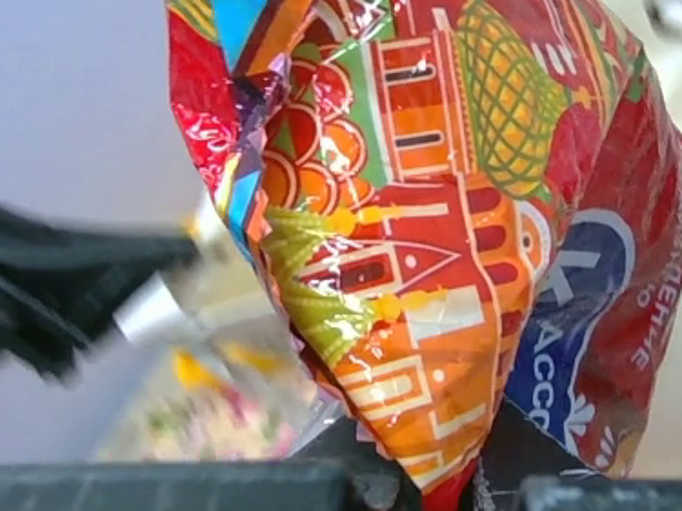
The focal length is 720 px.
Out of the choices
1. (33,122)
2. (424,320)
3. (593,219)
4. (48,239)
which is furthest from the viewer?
(33,122)

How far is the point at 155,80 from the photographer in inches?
34.89

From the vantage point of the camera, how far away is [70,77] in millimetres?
818

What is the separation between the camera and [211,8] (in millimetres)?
87

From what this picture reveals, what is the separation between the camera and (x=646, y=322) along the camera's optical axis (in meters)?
0.135

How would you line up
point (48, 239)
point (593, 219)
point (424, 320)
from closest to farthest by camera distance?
point (424, 320) < point (593, 219) < point (48, 239)

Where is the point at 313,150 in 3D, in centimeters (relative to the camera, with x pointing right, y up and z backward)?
(-0.3, 1.2, -8.5)

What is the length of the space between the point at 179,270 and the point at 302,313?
1.188ft

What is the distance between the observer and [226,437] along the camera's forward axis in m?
0.786

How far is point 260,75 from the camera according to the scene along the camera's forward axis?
86mm

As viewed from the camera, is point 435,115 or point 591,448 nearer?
point 435,115

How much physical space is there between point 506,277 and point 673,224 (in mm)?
71

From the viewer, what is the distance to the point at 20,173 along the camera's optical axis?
804 mm

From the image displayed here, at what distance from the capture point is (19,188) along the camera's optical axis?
31.74 inches

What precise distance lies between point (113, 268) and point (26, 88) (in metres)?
0.460

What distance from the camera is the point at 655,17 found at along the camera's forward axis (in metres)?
0.390

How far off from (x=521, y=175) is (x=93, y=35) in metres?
0.826

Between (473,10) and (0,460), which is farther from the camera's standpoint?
(0,460)

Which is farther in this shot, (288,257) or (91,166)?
(91,166)

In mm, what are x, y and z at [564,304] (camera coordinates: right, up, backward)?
(39, -9, -121)

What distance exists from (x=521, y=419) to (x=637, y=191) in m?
0.055

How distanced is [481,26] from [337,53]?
0.064ft

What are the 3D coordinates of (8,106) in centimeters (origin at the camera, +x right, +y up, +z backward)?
(-33.5, 15.2, -78.2)
